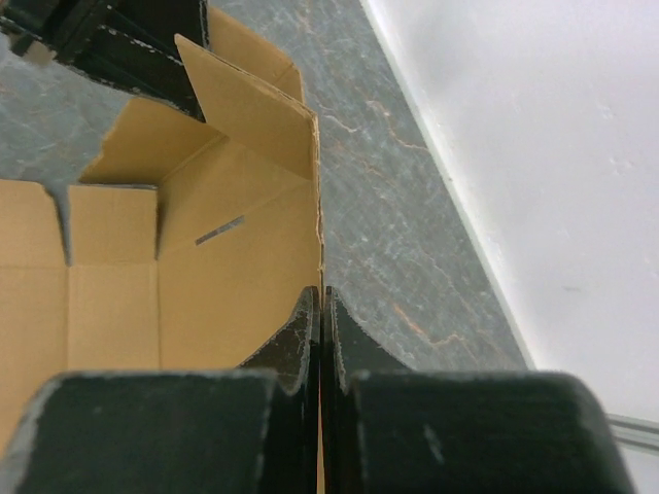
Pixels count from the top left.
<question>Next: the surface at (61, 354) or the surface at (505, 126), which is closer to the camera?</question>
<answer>surface at (61, 354)</answer>
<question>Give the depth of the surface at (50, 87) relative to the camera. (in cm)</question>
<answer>29.5</answer>
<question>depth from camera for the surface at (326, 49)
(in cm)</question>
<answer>44.6</answer>
